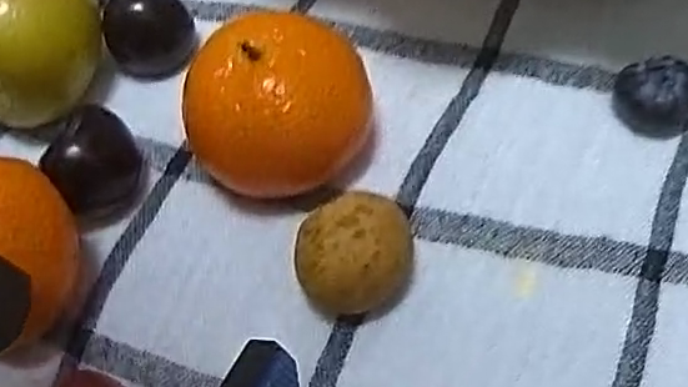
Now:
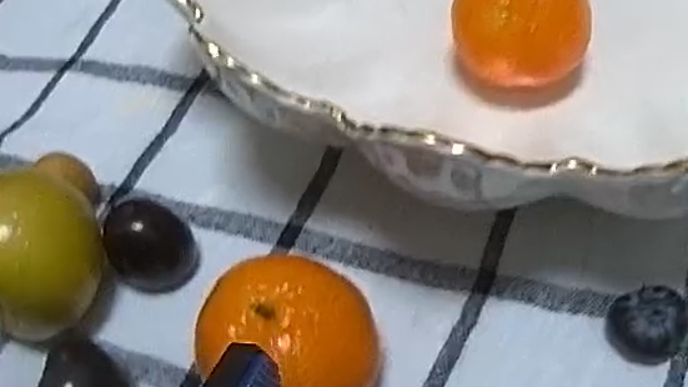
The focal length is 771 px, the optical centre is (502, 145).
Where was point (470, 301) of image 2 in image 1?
[471, 75]
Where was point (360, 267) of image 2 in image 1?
[360, 45]
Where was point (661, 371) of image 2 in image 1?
[670, 144]
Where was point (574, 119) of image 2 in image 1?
out of view
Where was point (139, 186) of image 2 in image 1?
out of view
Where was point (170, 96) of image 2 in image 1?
out of view
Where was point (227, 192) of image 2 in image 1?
out of view
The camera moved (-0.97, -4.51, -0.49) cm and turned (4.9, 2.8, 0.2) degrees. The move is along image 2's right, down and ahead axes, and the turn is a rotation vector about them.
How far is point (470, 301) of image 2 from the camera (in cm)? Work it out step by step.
In image 1: (471, 75)
Lens distortion: small
With the camera's turn undone = (471, 75) rotated by (-4.9, -2.8, -0.2) degrees = (433, 141)
Disparity in y = 141 - 301 = -160 px
Pixels from centre = 141 - 145 = -4 px
Depth = (focal length · move down - pixels from centre · move ahead) / disparity = (771 · (-4.51) - (-4) · (-0.49)) / (-160) = (-3477.21 - 1.96) / (-160) = -3479.17 / (-160) = 21.7 cm
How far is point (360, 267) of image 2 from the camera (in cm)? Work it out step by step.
In image 1: (360, 45)
Lens distortion: small
With the camera's turn undone = (360, 45) rotated by (-4.9, -2.8, -0.2) degrees = (322, 111)
Disparity in y = 111 - 267 = -156 px
Pixels from centre = 111 - 145 = -34 px
Depth = (focal length · move down - pixels from centre · move ahead) / disparity = (771 · (-4.51) - (-34) · (-0.49)) / (-156) = (-3477.21 - 16.66) / (-156) = -3493.87 / (-156) = 22.4 cm
